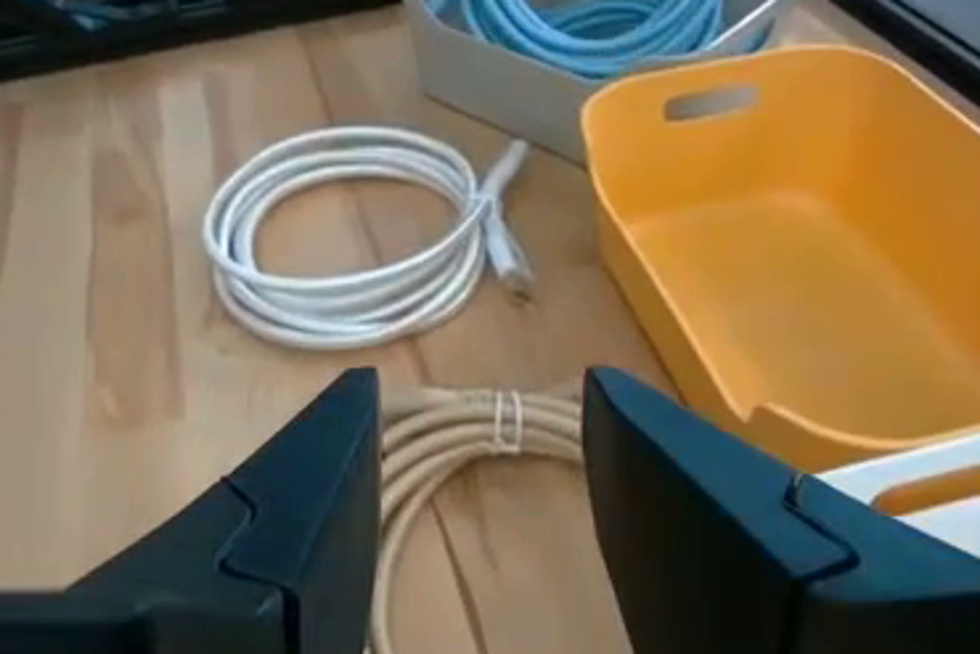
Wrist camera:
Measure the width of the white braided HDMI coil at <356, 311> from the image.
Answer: approx. 5.7 in
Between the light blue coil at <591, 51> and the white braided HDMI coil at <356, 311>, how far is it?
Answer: approx. 7.6 in
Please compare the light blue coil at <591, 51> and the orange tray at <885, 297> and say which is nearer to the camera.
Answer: the orange tray
